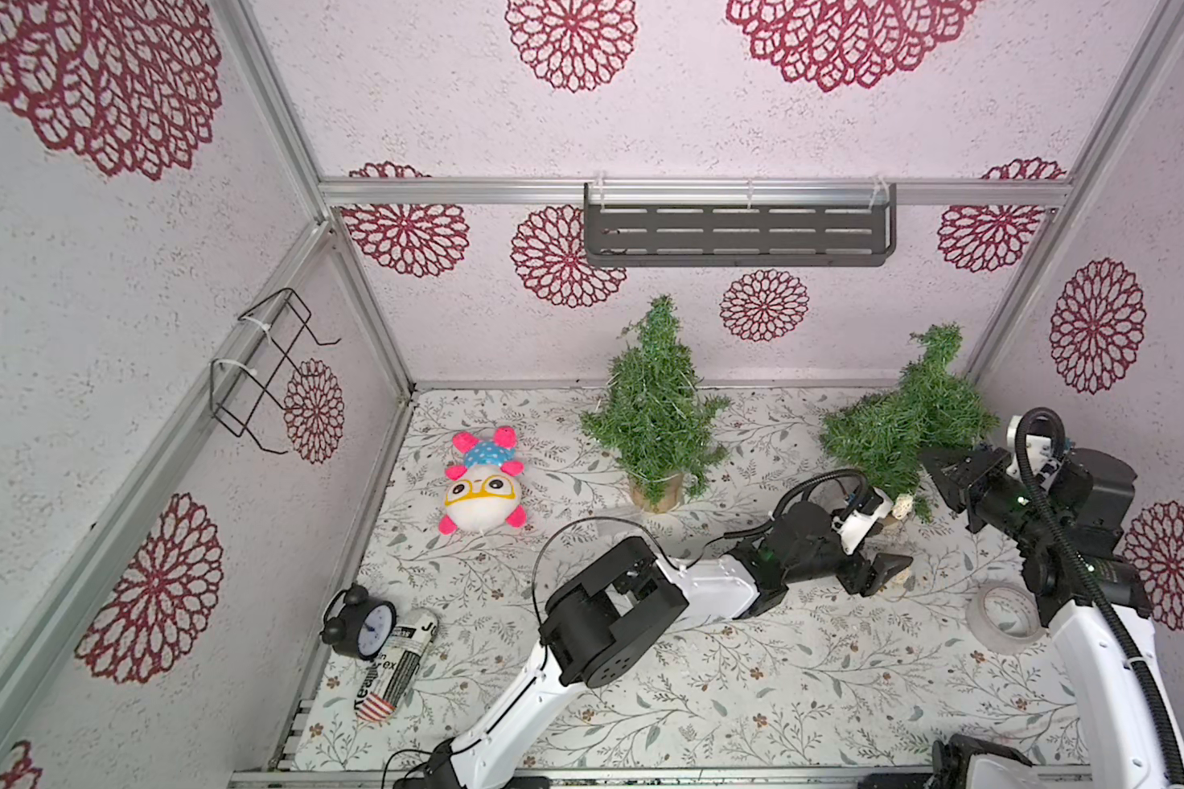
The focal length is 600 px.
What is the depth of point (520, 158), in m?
0.924
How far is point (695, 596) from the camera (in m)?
0.618
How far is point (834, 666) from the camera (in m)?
0.874
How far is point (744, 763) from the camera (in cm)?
79.4
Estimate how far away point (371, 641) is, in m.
0.871
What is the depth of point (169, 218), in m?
0.680
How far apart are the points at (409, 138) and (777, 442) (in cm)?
79.6
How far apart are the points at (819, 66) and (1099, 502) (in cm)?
66.7
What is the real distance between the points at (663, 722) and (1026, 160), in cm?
100.7
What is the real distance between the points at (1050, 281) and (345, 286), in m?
1.232
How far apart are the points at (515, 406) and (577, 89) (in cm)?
58.5
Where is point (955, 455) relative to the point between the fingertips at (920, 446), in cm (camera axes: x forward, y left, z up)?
-3.3, -2.8, -1.0
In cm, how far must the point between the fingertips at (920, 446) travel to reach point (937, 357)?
12.1
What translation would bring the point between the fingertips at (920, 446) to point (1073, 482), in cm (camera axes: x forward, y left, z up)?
-17.9, -6.9, -3.3
